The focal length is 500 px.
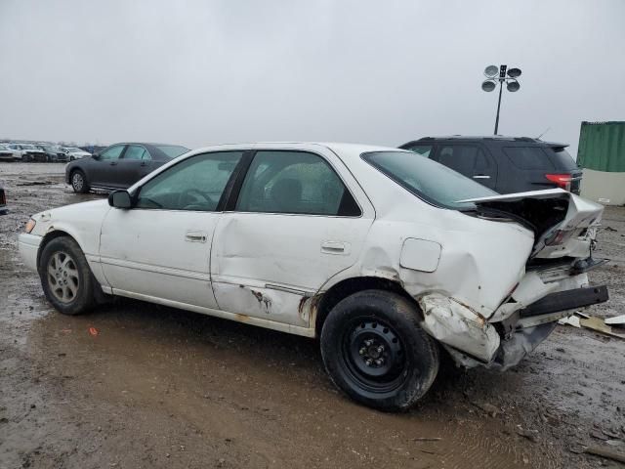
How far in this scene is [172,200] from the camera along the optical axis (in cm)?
388

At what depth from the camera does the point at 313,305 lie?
3141mm

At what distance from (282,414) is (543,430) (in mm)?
1509

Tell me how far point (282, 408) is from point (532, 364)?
6.55 ft

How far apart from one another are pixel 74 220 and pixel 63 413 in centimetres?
197

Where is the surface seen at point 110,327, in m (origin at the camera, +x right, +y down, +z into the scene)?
(-1.70, 0.78, 4.18)

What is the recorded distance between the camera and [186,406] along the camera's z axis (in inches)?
117

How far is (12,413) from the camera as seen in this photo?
2824 mm

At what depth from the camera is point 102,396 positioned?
3049 mm

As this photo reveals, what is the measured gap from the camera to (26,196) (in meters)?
14.1

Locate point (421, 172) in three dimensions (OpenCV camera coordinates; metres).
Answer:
(0.75, -0.43, 3.45)

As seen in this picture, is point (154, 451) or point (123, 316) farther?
point (123, 316)

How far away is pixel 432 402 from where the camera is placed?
10.3ft

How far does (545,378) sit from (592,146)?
16.2 m

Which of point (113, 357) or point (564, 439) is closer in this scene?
point (564, 439)

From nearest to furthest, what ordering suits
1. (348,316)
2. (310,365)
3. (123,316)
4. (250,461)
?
1. (250,461)
2. (348,316)
3. (310,365)
4. (123,316)

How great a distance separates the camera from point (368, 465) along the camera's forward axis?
2.48 meters

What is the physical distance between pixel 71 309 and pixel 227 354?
62.9 inches

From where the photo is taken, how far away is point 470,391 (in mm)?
3307

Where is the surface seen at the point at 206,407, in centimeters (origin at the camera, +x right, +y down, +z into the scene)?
(-63, 103, 296)

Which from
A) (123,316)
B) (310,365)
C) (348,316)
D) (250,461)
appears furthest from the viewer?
(123,316)

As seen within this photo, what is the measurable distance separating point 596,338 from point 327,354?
2668 mm

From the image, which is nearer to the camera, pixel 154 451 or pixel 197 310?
pixel 154 451
